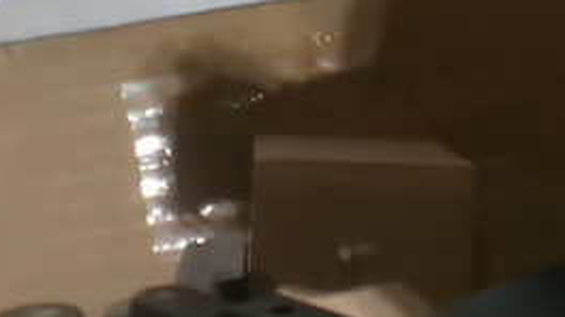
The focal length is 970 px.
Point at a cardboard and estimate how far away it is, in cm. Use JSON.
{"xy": [362, 202], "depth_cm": 21.7}
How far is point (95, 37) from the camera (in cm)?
26.9
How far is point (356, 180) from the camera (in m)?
0.217
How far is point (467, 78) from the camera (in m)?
0.266
